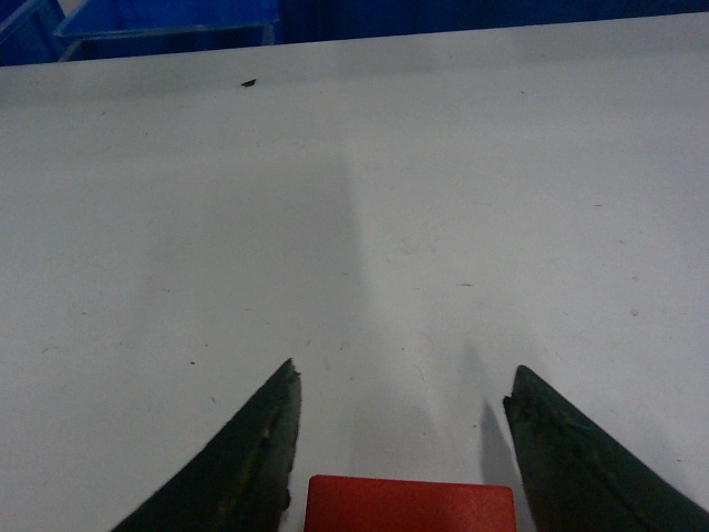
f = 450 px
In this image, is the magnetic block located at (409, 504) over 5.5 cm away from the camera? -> yep
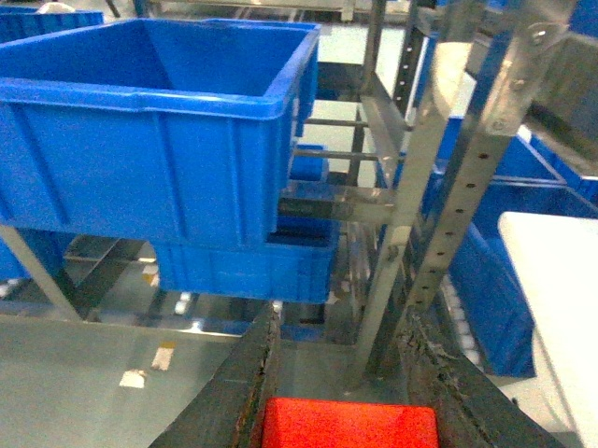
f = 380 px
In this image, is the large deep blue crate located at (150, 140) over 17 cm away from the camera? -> yep
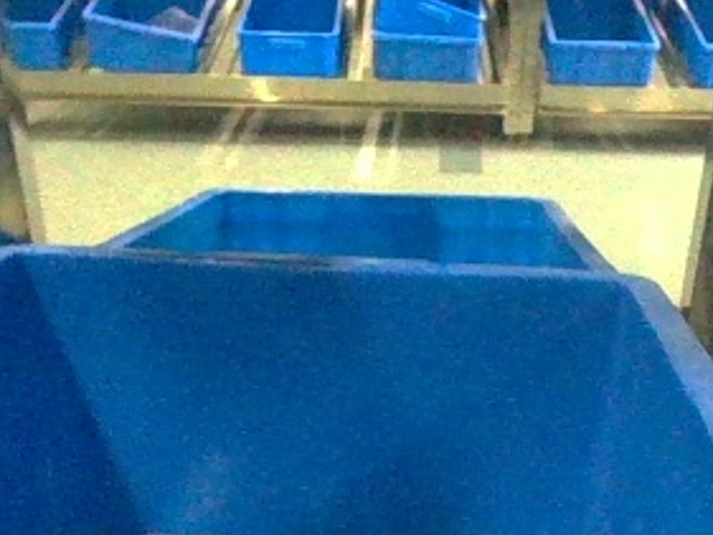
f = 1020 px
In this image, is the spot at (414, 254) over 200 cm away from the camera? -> nope
